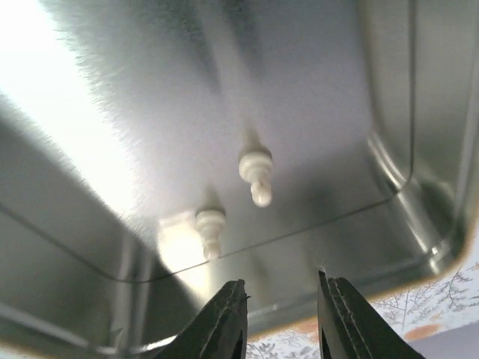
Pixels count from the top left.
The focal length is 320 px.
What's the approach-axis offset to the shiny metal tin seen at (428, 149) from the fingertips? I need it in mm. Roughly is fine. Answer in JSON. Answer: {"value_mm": 92}
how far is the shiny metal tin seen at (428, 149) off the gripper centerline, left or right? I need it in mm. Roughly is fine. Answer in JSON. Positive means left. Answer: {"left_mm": -73}
